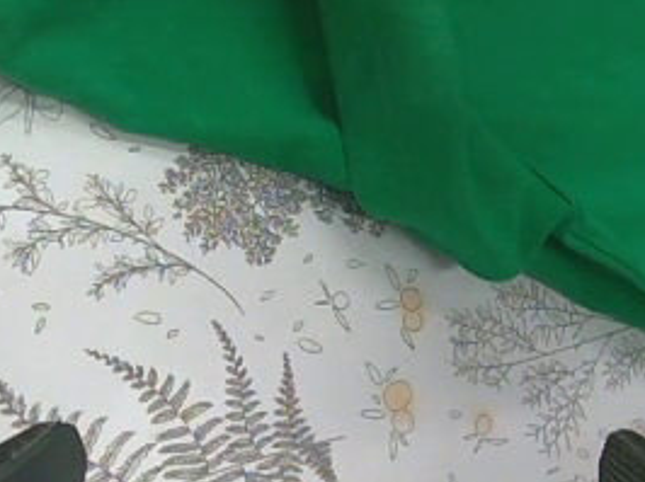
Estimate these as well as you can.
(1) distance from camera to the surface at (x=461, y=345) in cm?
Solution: around 36.5 centimeters
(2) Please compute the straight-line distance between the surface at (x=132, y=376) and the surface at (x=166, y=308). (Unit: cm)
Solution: around 2.4 centimeters
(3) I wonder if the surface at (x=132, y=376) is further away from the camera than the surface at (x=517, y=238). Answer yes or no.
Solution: no
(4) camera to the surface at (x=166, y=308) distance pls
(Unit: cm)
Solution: around 30.3 centimeters
